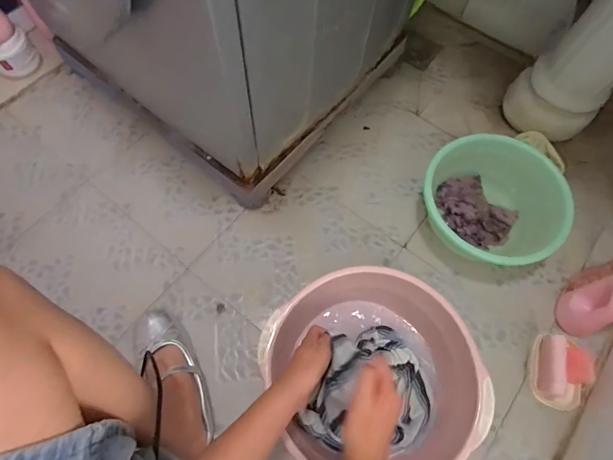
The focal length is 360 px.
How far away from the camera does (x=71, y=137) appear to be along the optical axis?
826 mm

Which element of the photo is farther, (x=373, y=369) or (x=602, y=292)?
(x=602, y=292)

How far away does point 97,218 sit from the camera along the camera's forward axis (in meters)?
0.753

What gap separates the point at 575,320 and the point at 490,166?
331 millimetres

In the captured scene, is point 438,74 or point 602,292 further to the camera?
point 438,74

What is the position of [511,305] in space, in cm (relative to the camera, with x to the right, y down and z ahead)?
(40.5, 15.0, 71.7)

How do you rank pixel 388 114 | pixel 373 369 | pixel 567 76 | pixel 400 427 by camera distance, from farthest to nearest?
pixel 388 114, pixel 567 76, pixel 400 427, pixel 373 369

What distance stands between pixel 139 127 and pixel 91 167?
5.42 inches

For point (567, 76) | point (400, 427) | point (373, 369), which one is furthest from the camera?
point (567, 76)

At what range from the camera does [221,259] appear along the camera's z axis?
2.381ft

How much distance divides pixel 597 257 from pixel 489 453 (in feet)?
1.503

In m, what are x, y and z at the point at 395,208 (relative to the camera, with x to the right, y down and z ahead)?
(0.189, -0.047, 0.781)

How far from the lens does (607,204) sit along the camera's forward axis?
0.796 m

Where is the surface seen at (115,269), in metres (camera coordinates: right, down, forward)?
(-0.370, 0.075, 0.708)

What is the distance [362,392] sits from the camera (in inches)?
15.46

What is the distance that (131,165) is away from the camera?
798 mm

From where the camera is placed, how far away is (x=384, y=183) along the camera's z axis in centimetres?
79.2

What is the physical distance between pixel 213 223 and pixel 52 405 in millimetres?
503

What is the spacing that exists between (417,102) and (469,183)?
0.250 m

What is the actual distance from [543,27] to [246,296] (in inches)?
36.69

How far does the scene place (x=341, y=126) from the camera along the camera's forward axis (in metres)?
0.846

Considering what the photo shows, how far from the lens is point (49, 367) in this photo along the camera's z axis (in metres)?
0.264

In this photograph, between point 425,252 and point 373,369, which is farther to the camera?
point 425,252
